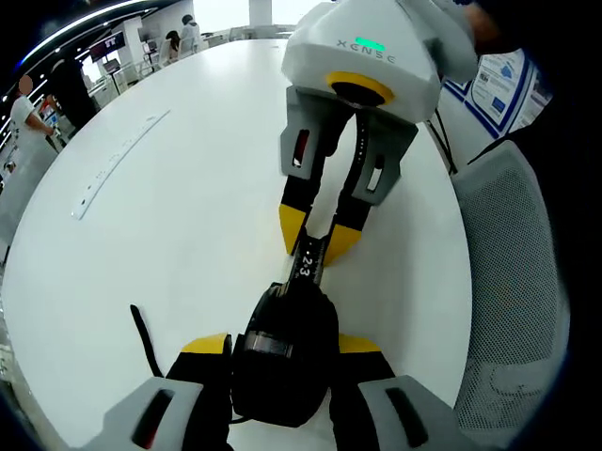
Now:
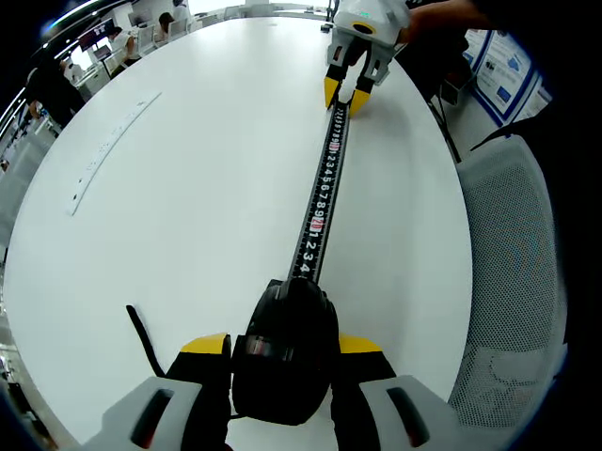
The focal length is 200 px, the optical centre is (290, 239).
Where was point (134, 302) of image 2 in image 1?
[136, 302]
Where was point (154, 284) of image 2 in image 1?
[160, 286]
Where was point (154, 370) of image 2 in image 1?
[153, 372]
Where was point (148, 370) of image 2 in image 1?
[147, 372]
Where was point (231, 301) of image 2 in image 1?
[235, 305]
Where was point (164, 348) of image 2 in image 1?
[164, 349]
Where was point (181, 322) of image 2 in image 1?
[183, 325]
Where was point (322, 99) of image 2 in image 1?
hidden
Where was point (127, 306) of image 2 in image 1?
[131, 306]
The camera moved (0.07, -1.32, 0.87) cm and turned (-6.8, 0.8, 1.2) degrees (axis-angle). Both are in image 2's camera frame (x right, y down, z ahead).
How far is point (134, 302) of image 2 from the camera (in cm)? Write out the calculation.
Same point in image 1: (136, 302)
Lens distortion: too large to triangulate
Depth ≈ 14.9 cm
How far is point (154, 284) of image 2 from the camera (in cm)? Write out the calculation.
Same point in image 1: (160, 286)
Lens distortion: too large to triangulate
Depth ≈ 15.7 cm
